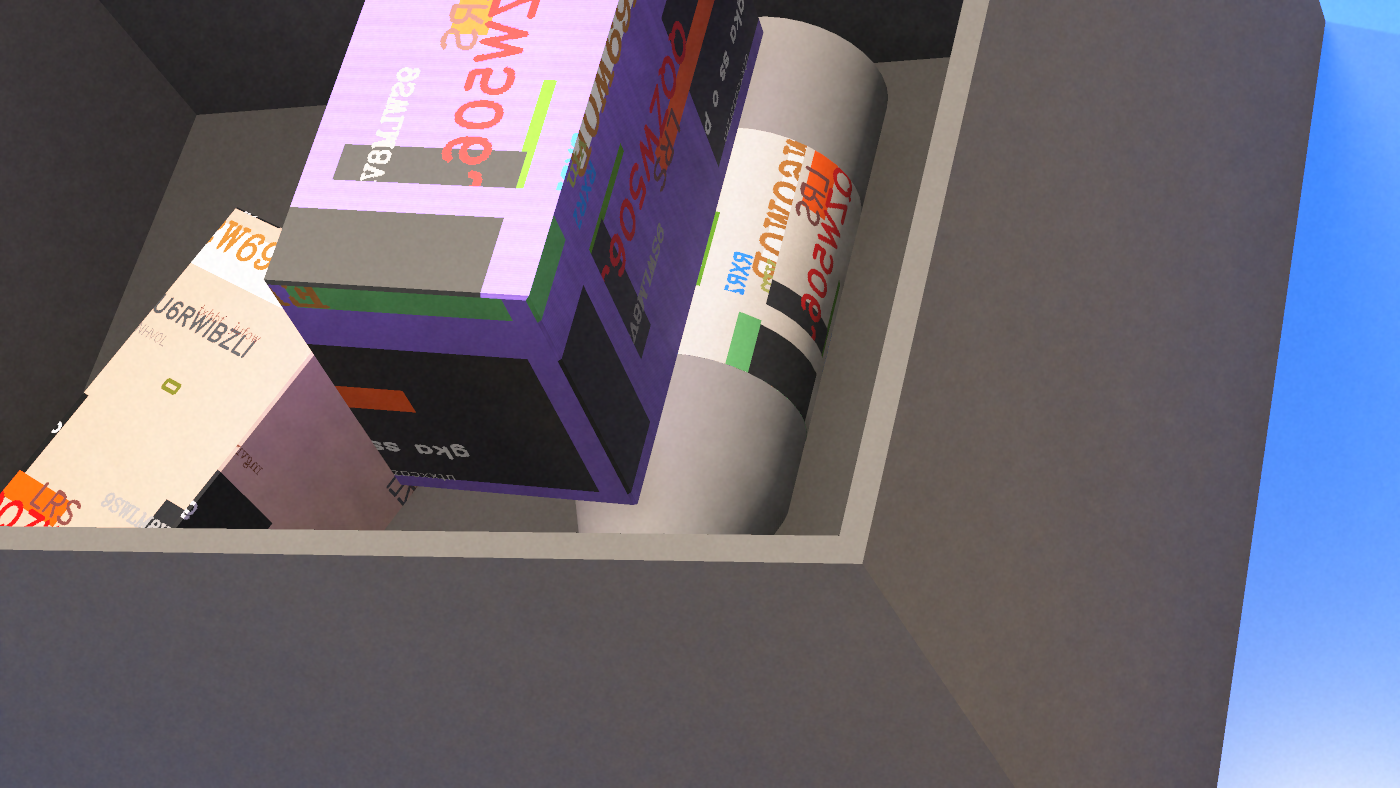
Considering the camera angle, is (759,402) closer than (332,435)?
Yes

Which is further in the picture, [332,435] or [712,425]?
[332,435]

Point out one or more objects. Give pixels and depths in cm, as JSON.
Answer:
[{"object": "box", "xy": [515, 230], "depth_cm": 58.7}]

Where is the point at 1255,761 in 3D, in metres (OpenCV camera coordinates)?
(0.134, 0.088, 0.619)

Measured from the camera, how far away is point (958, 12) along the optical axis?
0.761 meters

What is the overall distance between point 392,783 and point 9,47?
1.159 ft

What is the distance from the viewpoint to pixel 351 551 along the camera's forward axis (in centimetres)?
46.9

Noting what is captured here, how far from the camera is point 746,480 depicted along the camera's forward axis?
0.668 m

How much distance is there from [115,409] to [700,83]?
19.7 centimetres

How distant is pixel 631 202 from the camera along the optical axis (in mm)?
635

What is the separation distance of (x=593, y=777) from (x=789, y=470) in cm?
16.5

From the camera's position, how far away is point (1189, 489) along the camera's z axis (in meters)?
0.601

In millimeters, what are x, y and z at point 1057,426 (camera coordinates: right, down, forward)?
(72, 7, 515)

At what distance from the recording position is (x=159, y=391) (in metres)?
0.733

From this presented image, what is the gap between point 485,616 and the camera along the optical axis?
0.478m

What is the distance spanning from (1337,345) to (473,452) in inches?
8.95

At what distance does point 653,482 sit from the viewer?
663 millimetres

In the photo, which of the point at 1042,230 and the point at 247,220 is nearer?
the point at 1042,230
